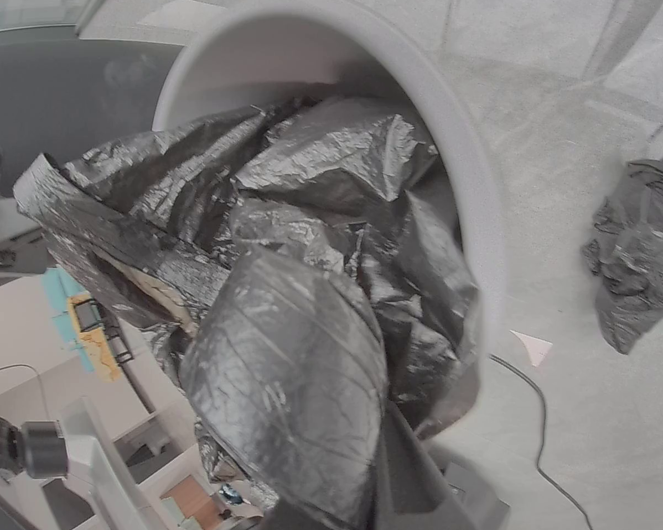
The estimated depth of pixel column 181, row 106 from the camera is 153 millimetres.
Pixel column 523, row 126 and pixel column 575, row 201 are 90 millimetres apart.
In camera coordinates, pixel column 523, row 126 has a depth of 224 millimetres.
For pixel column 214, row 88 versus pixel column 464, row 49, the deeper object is pixel column 464, row 49.
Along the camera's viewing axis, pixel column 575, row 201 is 215 millimetres out.
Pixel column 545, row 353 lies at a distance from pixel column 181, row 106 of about 421 millimetres.
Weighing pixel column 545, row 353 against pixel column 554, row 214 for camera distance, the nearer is pixel column 554, row 214.
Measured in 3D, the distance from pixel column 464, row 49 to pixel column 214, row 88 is 249 millimetres.
